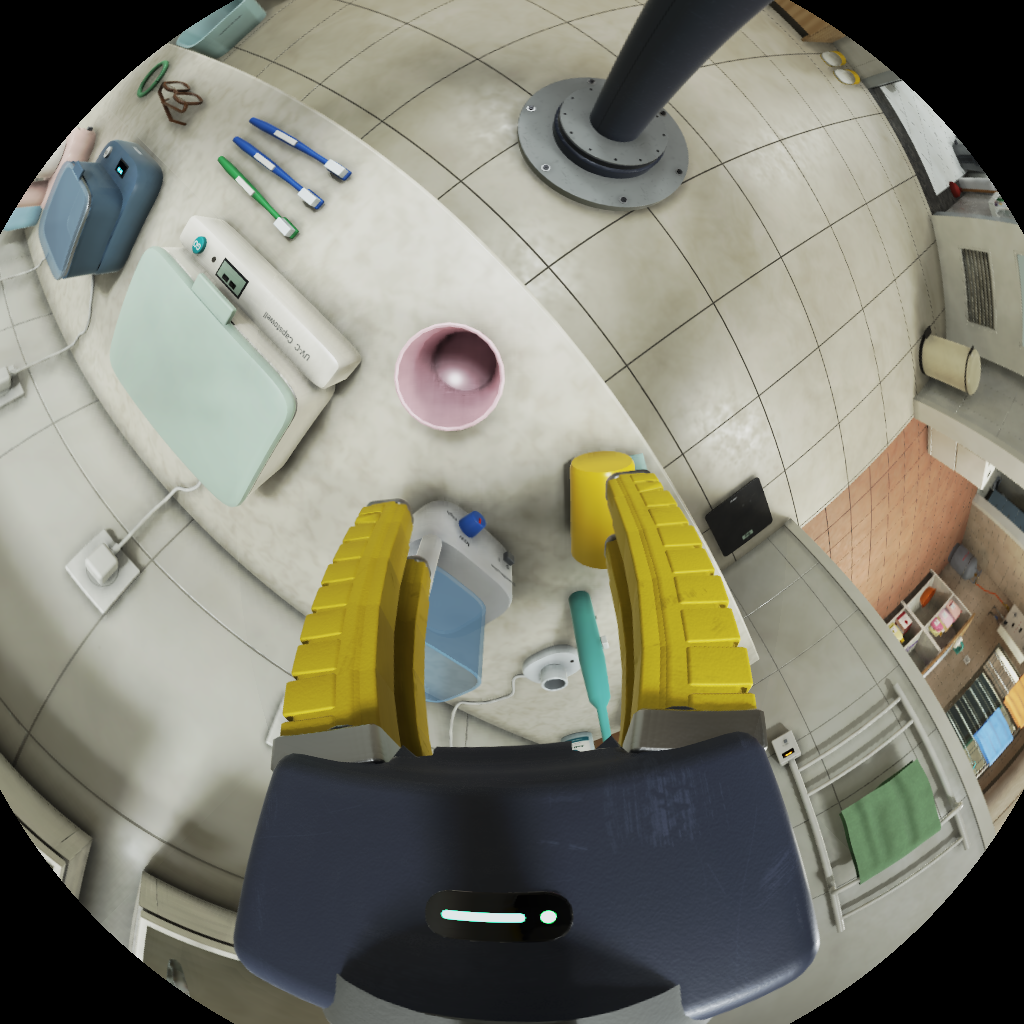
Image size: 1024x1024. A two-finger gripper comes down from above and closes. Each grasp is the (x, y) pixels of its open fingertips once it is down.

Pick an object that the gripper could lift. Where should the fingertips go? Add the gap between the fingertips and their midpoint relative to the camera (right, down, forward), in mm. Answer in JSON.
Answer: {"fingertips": [[411, 328], [497, 414]], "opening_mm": 90, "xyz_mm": [-40, -100, 234]}

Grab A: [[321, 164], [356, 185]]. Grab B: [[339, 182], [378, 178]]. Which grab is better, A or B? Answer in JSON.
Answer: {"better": "A", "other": "slips"}

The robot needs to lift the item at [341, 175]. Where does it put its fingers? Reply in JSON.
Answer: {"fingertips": [[329, 186], [351, 159]]}

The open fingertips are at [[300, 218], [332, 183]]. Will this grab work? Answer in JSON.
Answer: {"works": true}

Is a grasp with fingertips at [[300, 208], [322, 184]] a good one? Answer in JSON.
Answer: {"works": true}

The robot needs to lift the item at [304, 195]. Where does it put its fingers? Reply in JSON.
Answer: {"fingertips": [[302, 211], [326, 186]]}

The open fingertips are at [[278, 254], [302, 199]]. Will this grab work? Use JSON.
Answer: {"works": false, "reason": "blocked"}

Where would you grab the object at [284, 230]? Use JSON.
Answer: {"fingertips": [[278, 240], [300, 215]]}

